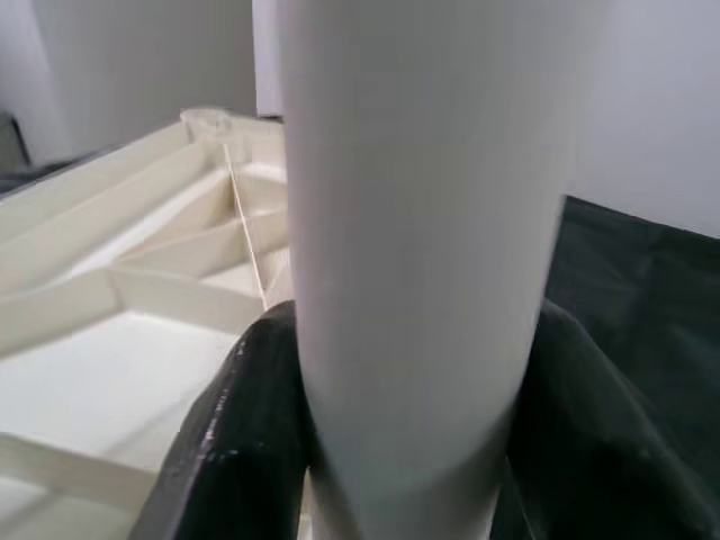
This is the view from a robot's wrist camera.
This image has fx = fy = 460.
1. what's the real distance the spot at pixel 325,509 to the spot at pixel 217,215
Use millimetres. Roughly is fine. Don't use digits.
Three hundred sixty-five millimetres.
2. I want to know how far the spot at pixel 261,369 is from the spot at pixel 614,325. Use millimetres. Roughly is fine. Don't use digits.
Three hundred twenty millimetres.
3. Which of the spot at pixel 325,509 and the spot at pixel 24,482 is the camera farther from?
The spot at pixel 24,482.
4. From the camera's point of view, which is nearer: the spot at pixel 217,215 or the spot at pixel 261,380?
The spot at pixel 261,380.
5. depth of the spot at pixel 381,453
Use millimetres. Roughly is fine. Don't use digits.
Sixty-three millimetres.
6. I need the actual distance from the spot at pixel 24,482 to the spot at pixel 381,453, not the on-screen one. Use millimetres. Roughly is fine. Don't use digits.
One hundred seventy-nine millimetres.
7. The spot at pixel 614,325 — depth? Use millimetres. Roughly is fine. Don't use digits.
Three hundred nineteen millimetres.
